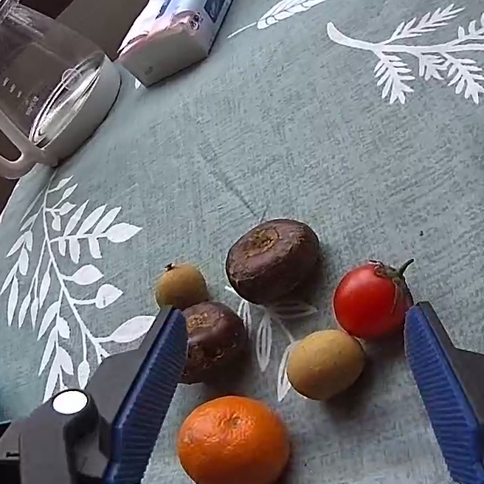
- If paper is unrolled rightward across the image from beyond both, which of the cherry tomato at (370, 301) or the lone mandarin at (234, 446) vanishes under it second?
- The cherry tomato.
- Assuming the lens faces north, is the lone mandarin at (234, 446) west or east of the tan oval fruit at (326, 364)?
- West.
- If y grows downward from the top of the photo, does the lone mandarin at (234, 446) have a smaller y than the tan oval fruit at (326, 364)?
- No.
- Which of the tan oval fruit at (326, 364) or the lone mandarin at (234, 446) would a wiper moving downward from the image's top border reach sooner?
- The tan oval fruit.
